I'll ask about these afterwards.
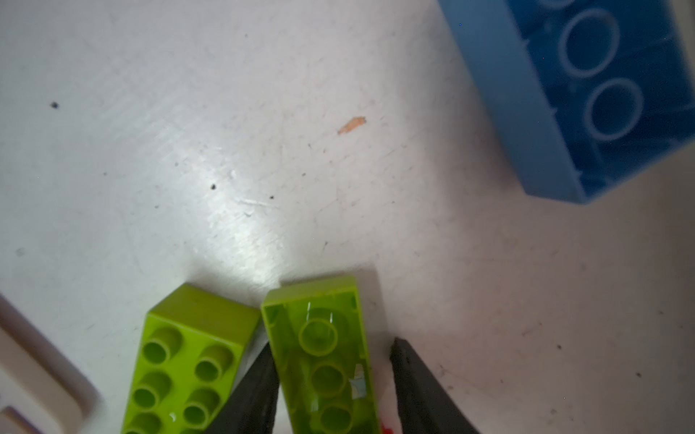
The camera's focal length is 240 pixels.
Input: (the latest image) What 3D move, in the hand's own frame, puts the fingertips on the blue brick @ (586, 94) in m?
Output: You'd move 0.064 m right, 0.086 m up and 0.004 m forward.
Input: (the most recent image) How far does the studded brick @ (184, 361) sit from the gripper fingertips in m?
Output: Approximately 0.050 m.
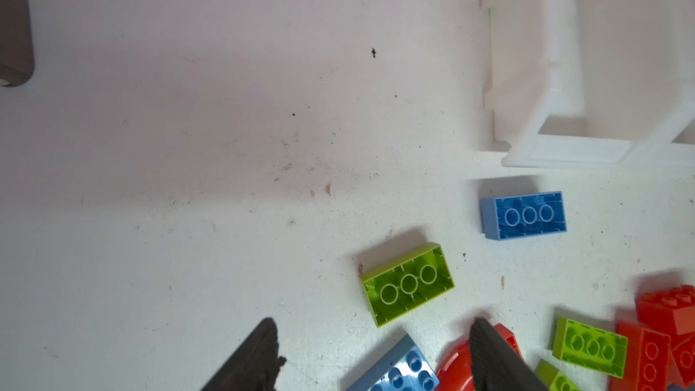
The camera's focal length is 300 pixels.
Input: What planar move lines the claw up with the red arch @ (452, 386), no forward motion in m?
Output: You'd go 0.060 m right and 0.149 m down.
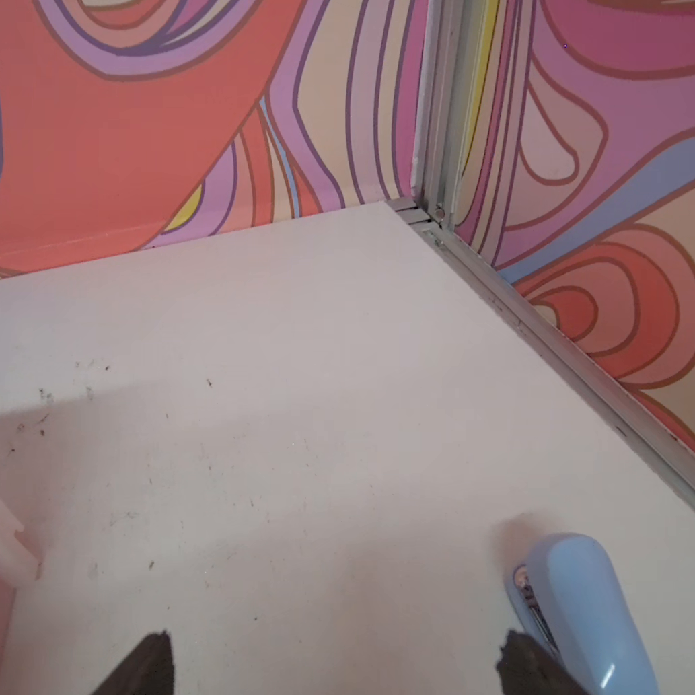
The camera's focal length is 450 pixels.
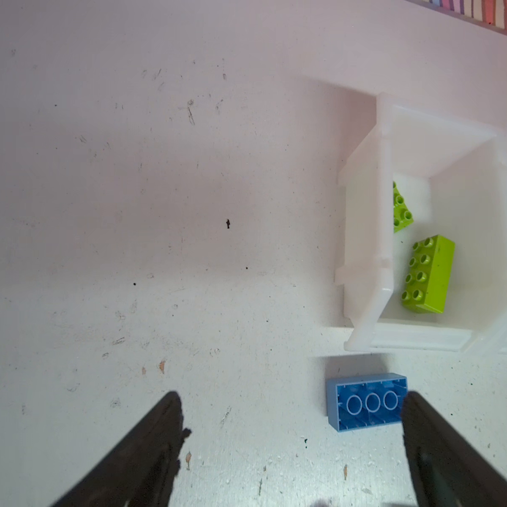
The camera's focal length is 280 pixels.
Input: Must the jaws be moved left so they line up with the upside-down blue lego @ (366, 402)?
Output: no
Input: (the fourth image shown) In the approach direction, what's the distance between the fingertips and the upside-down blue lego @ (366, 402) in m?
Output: About 0.086 m along the axis.
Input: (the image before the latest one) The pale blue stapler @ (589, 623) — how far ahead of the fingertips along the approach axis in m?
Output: 0.042 m in the pointing direction.
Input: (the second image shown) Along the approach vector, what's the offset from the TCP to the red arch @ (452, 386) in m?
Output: Something like 0.069 m.
